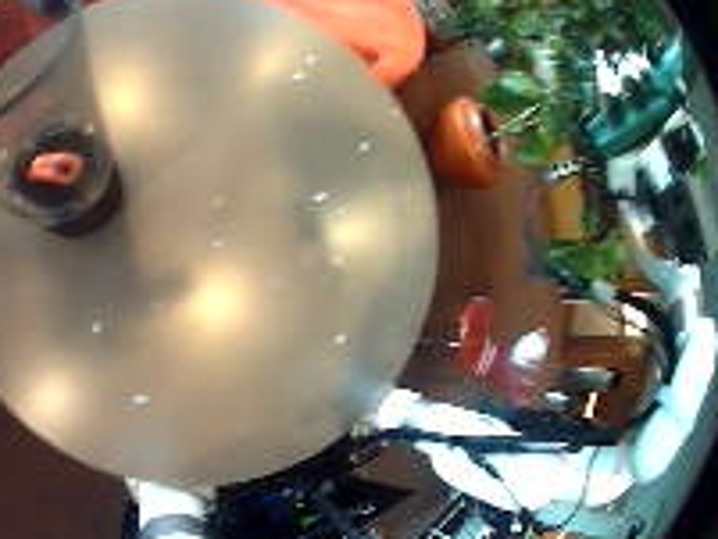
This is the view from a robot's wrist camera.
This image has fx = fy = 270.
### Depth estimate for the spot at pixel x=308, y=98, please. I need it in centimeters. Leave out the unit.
43.0

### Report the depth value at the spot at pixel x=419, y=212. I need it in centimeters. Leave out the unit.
61.1

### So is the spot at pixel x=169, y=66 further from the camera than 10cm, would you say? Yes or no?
yes

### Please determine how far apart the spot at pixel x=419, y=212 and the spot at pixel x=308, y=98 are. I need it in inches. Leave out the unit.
13.2

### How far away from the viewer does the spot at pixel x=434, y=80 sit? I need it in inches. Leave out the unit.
95.4

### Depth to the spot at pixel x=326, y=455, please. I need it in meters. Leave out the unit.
0.504

